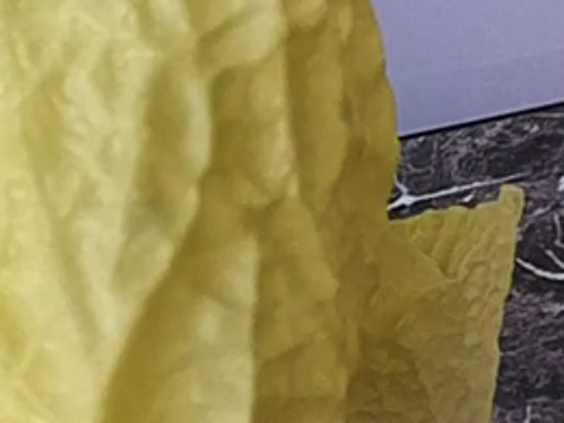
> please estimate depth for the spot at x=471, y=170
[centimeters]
59.9cm
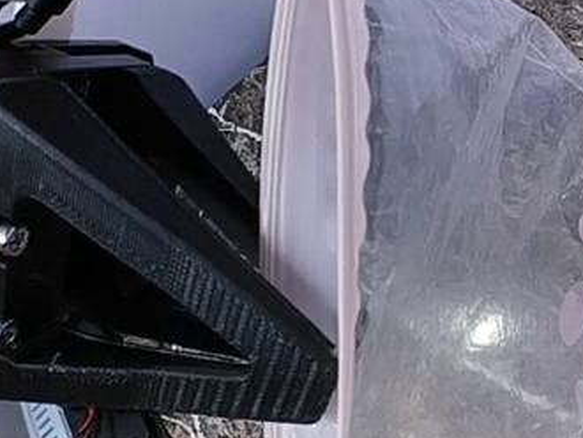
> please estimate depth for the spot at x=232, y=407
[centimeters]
10.9cm
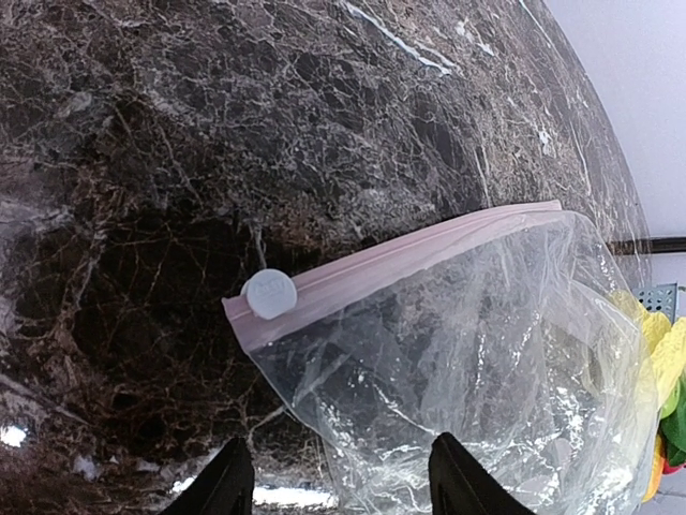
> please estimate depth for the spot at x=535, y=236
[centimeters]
21.6cm
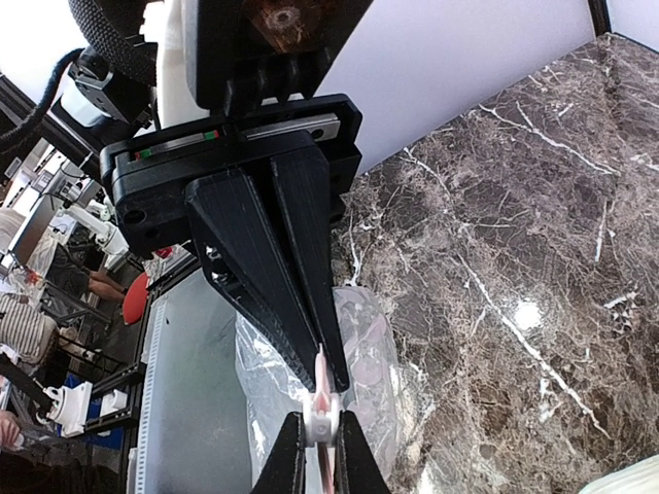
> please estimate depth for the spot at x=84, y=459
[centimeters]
202.5cm
